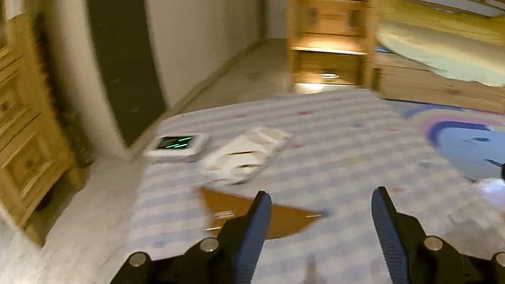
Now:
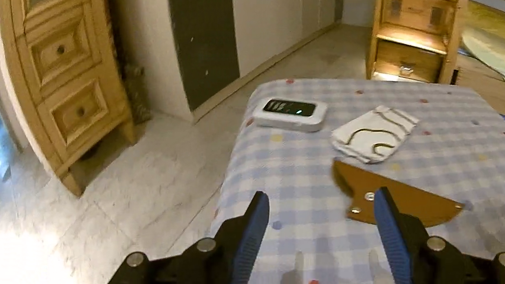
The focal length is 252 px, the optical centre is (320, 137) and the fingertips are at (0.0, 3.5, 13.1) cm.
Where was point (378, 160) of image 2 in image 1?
[240, 180]
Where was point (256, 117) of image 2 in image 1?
[148, 155]
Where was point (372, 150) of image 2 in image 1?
[236, 172]
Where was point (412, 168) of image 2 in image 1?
[274, 183]
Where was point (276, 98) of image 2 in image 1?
[167, 135]
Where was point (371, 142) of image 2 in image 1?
[235, 165]
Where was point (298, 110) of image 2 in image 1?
[180, 144]
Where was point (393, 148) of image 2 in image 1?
[259, 166]
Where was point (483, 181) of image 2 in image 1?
[352, 185]
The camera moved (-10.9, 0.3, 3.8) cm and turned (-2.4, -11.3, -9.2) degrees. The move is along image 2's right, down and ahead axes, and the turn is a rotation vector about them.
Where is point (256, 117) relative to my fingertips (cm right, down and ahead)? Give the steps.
Match in image 1: (148, 155)
Lens distortion: too large to triangulate
Depth ≈ 32.3 cm
Right of the camera ≈ -8.4 cm
Down from the camera ≈ -2.6 cm
From the fingertips = (right, down, depth) - fingertips = (-8.4, -2.6, 32.3) - (0.0, 3.5, 13.1) = (-8.4, -6.1, 19.2) cm
Between the fingers? no
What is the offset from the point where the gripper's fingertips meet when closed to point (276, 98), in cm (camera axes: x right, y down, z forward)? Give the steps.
Match in image 1: (167, 135)
Lens distortion: too large to triangulate
Depth ≈ 35.7 cm
Right of the camera ≈ -6.4 cm
Down from the camera ≈ -5.5 cm
From the fingertips = (right, down, depth) - fingertips = (-6.4, -5.5, 35.7) - (0.0, 3.5, 13.1) = (-6.4, -9.0, 22.6) cm
Between the fingers? no
